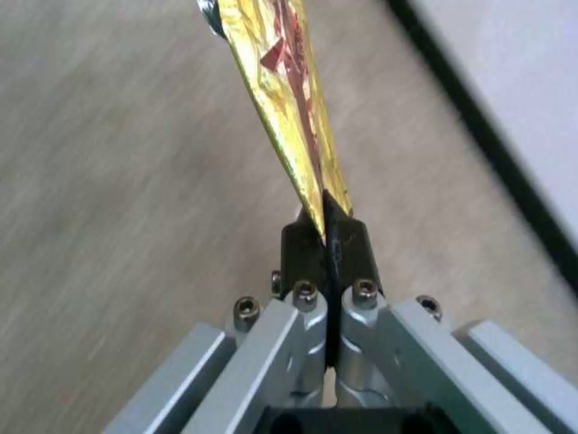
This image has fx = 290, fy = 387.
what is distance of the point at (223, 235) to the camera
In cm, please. 22.3
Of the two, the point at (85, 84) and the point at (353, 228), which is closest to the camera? point at (353, 228)
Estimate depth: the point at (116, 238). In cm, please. 18.3
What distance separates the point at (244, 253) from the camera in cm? 22.7
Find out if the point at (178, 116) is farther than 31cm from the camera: No.
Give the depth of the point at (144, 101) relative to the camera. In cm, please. 23.0
